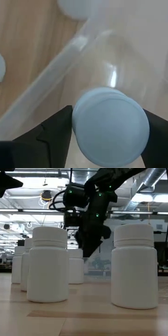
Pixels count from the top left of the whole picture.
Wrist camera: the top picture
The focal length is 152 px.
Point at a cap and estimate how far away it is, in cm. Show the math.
Location: (111, 122)
Endpoints: (75, 137), (146, 115)
Span in pixels = √((146 - 75)² + (137 - 115)²) = 74 px
True span ≈ 3.6 cm
Depth = focal length × true span / span in pixels = 152 × 3.6 / 74 = 7.4 cm
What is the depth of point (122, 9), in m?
0.149
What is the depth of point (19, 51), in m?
0.144
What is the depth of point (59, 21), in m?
0.145
